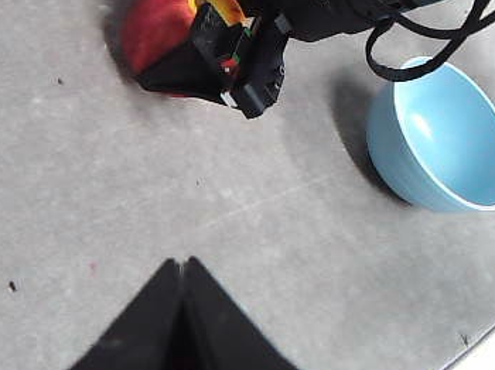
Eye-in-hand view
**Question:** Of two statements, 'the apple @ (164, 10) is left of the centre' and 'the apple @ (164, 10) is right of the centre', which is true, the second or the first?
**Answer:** the first

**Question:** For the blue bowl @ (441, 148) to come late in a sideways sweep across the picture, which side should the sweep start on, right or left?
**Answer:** left

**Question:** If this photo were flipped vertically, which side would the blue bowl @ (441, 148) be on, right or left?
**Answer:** right

